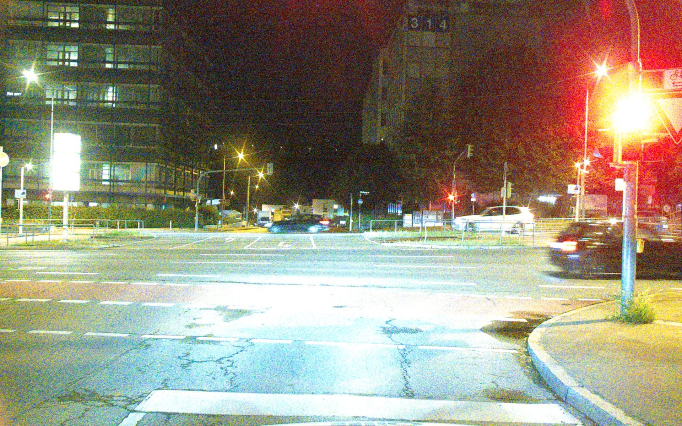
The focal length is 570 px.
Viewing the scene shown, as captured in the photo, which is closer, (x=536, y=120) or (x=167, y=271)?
(x=167, y=271)

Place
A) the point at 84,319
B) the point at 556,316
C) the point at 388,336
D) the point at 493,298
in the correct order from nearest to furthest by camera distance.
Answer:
the point at 388,336, the point at 84,319, the point at 556,316, the point at 493,298

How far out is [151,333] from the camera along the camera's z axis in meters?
7.17

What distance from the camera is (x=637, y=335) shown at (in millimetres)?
7387

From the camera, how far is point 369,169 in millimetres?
58276

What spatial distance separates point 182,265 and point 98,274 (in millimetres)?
2859

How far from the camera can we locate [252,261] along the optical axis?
58.1 ft

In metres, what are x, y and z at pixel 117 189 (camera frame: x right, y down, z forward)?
(-23.54, -1.95, 58.94)

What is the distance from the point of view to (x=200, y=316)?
8.42 meters

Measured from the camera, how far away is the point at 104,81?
193 feet

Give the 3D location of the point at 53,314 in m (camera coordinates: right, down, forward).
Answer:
(-4.20, 1.44, 8.22)

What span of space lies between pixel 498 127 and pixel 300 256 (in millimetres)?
37736

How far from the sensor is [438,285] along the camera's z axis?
12764mm

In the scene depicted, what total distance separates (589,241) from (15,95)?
202 ft

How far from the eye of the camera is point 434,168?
2148 inches

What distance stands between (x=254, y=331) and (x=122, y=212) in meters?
50.7

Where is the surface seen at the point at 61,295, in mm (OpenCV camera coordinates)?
(-5037, 1449, 10155)

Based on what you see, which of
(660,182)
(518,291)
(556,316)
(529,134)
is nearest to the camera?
(556,316)

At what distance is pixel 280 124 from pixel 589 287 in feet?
58.3

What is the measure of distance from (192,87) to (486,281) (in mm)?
64651

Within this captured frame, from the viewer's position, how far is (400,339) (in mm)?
7288

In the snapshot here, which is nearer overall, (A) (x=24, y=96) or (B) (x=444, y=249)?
(B) (x=444, y=249)

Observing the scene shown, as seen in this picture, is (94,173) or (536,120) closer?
(536,120)
